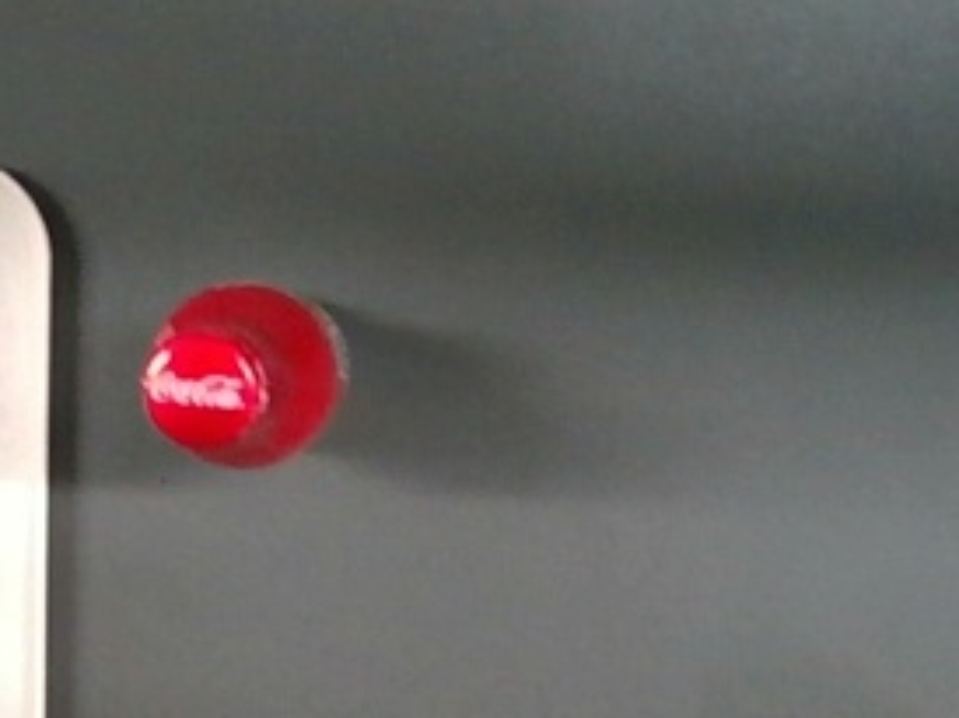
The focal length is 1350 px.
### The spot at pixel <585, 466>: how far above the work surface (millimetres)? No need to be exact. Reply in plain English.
Its height is 0 mm.

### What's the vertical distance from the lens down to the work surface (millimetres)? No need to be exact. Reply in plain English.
It's 482 mm up.

